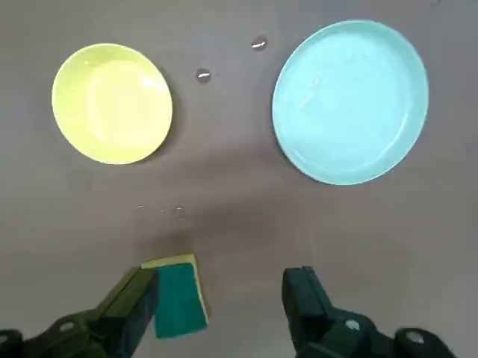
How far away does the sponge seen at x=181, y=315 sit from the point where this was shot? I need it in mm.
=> 374 mm
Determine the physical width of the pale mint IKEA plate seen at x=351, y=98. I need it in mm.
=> 185 mm
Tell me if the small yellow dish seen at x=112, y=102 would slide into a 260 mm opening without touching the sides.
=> yes
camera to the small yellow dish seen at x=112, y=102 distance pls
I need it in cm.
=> 32.4 cm
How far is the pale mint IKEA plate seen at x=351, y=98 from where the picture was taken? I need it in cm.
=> 34.5 cm
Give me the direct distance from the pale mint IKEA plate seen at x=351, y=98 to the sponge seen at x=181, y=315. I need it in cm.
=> 34.6 cm
